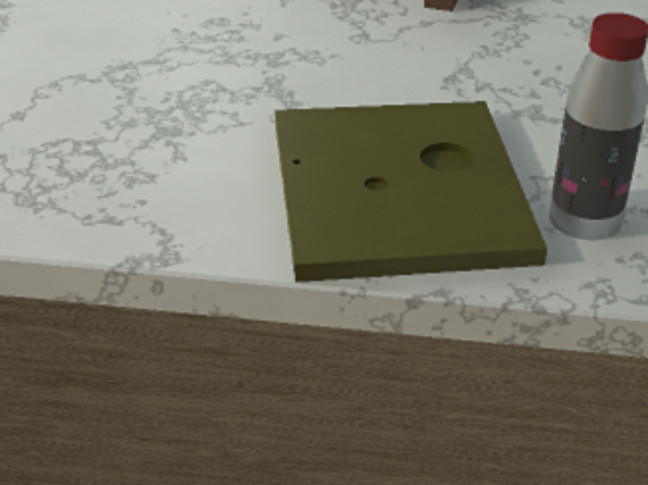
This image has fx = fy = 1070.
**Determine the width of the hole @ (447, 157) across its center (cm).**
3.4 centimetres.

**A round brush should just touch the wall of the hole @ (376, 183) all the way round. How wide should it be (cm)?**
1.5 centimetres.

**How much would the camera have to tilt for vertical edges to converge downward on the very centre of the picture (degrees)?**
53°.

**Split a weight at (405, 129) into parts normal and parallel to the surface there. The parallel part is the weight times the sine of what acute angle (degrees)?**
0°.

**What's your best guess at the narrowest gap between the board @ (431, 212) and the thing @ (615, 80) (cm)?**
1.4 centimetres.

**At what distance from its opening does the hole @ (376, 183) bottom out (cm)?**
0.4 centimetres.

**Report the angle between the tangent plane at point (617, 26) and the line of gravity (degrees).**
89°.

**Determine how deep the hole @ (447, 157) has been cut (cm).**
0.5 centimetres.

